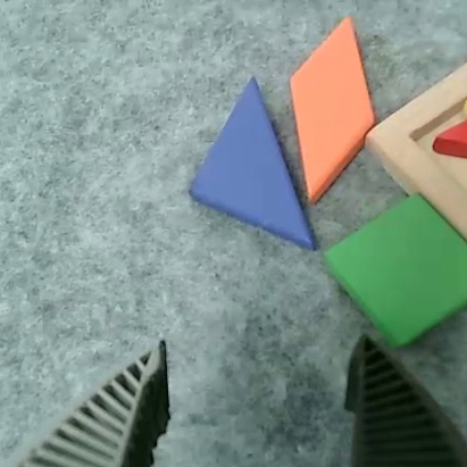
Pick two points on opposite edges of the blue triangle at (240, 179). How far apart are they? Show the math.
Physical size ~ 3.4 cm
Edge pixels: (192, 198), (287, 162)
Size in the image = sqrt((287 - 192)**2 + (198 - 162)**2) = 102 px
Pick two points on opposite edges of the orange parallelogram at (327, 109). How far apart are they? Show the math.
Physical size ~ 2.6 cm
Edge pixels: (294, 115), (371, 103)
Size in the image = sqrt((371 - 294)**2 + (115 - 103)**2) = 78 px
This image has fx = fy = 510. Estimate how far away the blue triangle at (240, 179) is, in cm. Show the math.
Depth = focal length * physical size / size in the image = 510 * 3.4 / 102 = 17.0 cm
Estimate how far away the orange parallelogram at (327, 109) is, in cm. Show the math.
Depth = focal length * physical size / size in the image = 510 * 2.6 / 78 = 17.0 cm
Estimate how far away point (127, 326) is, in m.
0.17
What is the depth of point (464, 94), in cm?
16.7
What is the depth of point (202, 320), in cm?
16.8
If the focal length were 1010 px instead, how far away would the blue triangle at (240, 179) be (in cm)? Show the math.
Depth = focal length * physical size / size in the image = 1010 * 3.4 / 102 = 33.7 cm
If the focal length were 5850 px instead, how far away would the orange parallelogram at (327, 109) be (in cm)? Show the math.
Depth = focal length * physical size / size in the image = 5850 * 2.6 / 78 = 195.0 cm
